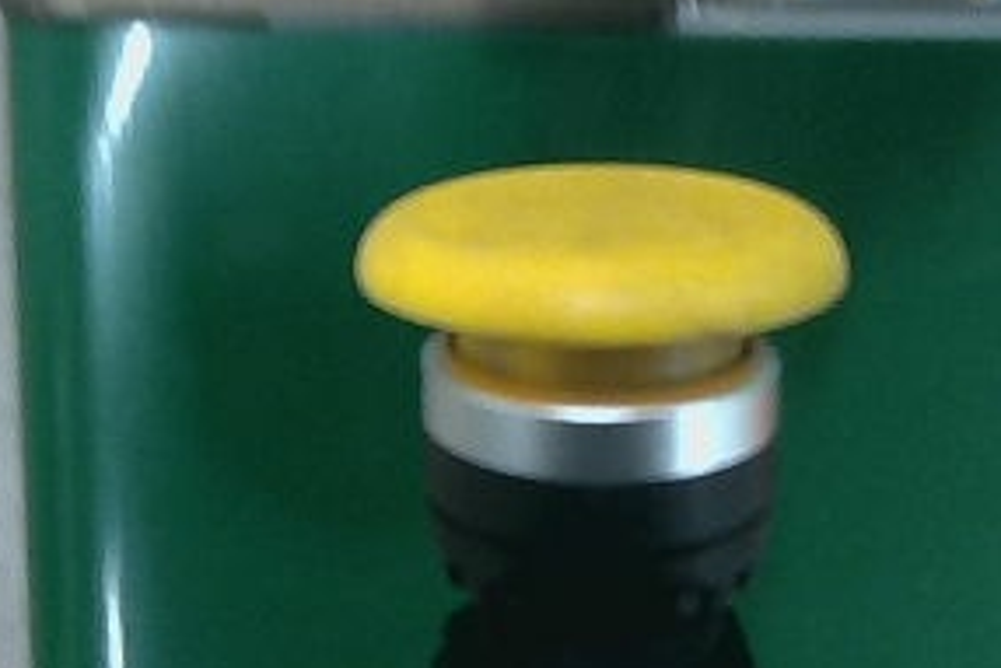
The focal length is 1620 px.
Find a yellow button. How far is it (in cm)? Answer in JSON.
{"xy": [540, 257], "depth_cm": 13.3}
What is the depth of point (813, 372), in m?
0.20
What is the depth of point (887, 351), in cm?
20.4
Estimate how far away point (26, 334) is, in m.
0.20
